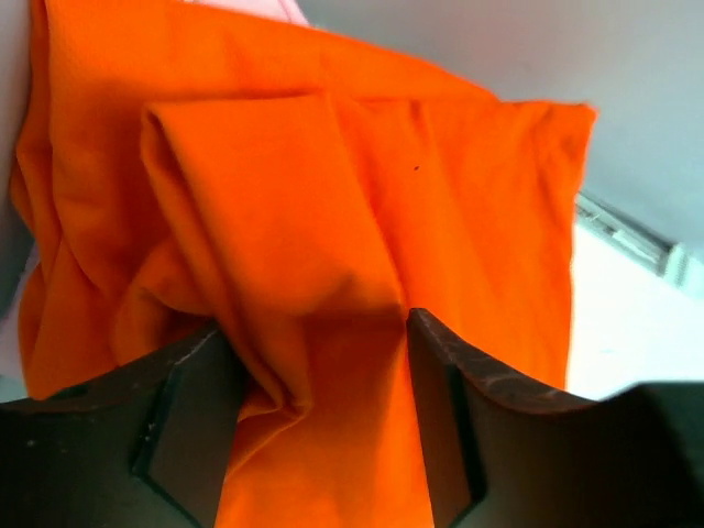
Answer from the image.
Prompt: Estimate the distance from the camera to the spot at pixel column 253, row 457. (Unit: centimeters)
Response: 13.3 centimetres.

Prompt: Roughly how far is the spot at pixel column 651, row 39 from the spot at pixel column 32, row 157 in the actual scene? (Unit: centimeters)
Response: 26.5 centimetres.

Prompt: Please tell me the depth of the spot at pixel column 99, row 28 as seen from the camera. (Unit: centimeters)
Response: 11.8 centimetres.

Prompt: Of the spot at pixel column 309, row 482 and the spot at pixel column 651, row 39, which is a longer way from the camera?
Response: The spot at pixel column 651, row 39.

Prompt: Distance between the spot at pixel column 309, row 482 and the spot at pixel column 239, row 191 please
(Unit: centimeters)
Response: 9.4 centimetres.

